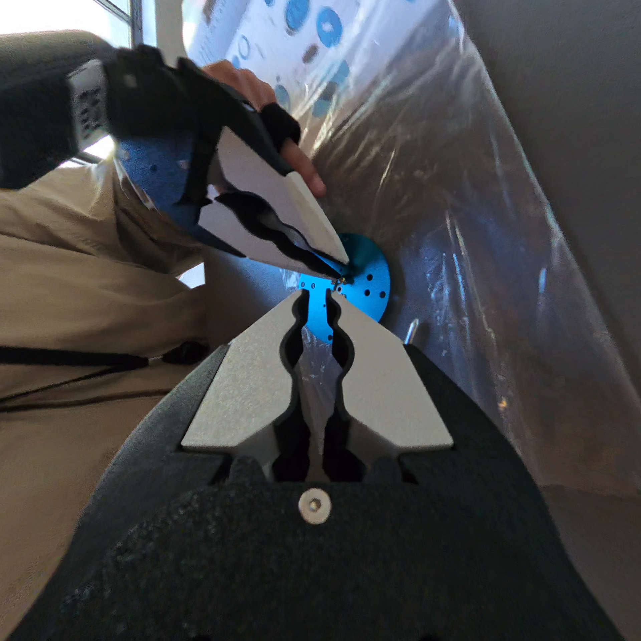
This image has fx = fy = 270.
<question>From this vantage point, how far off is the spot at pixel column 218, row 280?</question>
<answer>Around 31.4 cm</answer>
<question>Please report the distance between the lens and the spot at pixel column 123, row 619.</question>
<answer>Around 3.8 cm</answer>
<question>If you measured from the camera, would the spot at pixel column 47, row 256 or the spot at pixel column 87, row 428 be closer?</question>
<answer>The spot at pixel column 87, row 428</answer>
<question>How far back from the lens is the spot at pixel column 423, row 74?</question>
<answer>Around 16.0 cm</answer>
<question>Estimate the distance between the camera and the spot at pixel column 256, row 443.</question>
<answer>Around 6.5 cm</answer>
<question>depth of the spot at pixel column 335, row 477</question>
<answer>Around 19.3 cm</answer>
